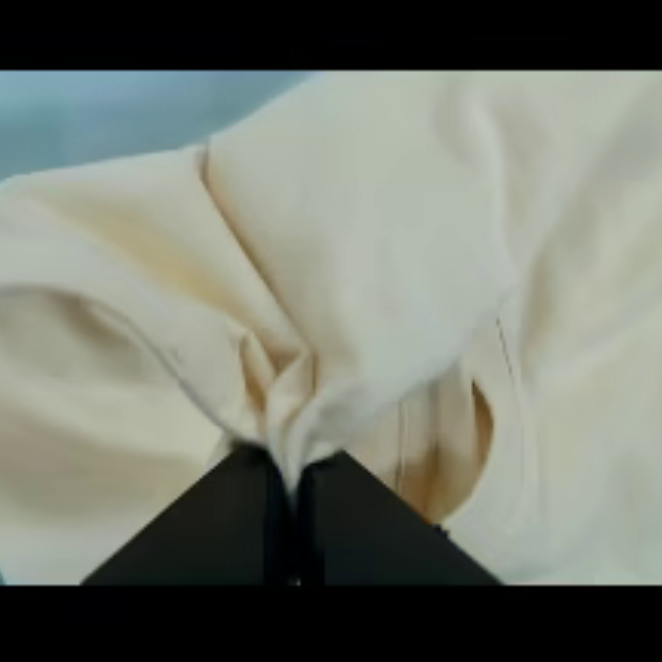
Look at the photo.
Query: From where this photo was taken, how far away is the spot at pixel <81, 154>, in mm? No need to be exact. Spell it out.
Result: one hundred eighty-five millimetres
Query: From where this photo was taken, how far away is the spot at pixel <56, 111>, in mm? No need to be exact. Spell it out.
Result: one hundred eighty-two millimetres
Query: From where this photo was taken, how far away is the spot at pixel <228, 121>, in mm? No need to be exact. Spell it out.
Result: one hundred ninety-six millimetres
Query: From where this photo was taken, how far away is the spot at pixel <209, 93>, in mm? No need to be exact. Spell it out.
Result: one hundred ninety-four millimetres
